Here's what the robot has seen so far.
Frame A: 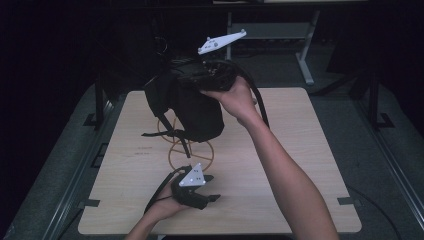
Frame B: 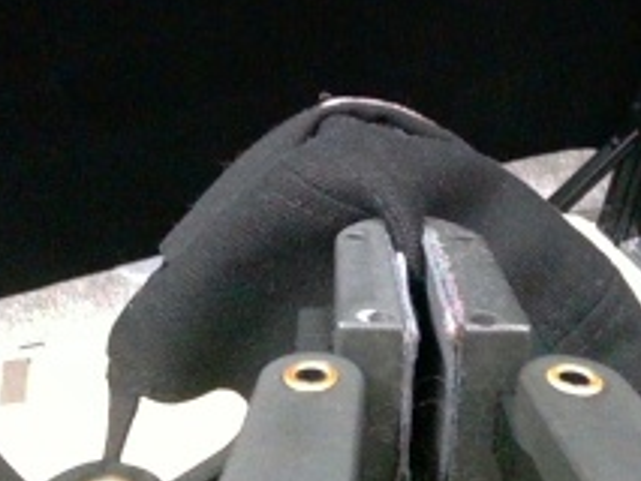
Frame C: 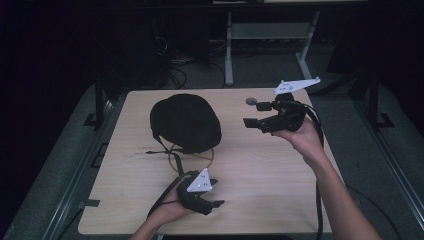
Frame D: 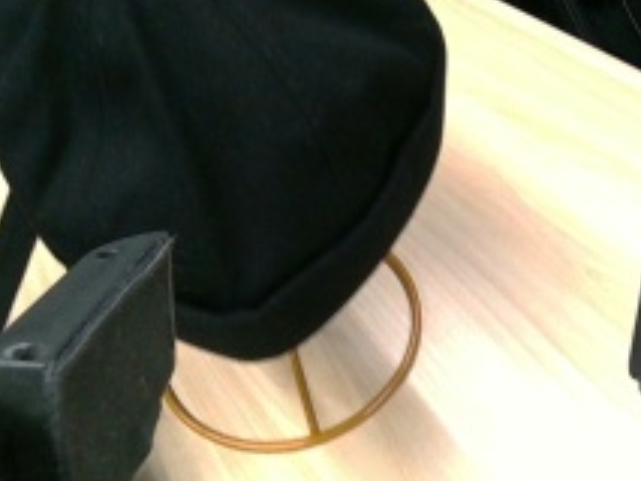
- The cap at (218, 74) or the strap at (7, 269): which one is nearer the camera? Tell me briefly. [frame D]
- The cap, it seems.
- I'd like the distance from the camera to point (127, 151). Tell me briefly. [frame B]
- About 44.6 inches.
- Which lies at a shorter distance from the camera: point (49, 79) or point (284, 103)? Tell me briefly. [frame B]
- Point (49, 79).
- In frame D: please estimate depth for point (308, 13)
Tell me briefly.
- Estimated at 8.0 inches.
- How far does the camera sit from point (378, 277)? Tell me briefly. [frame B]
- Around 3.6 inches.
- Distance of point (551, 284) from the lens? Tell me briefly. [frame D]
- Maybe 14.9 inches.
